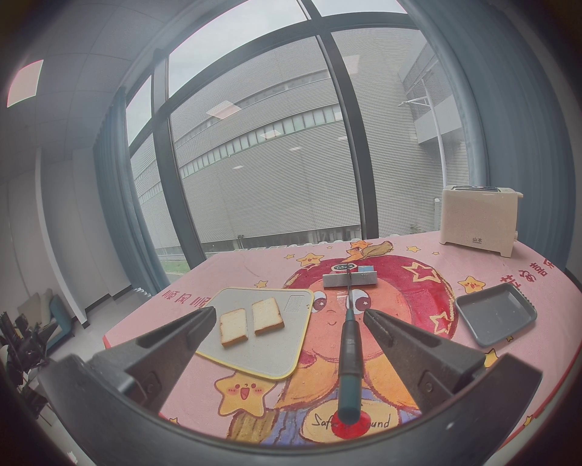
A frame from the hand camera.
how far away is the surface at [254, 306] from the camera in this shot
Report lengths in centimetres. 30.4 cm
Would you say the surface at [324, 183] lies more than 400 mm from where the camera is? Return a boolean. True
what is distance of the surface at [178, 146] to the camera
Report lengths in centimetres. 112.0 cm
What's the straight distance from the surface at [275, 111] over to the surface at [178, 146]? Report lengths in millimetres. 938 mm
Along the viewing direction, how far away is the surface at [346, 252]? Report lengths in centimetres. 47.0 cm
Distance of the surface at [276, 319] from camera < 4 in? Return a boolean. False
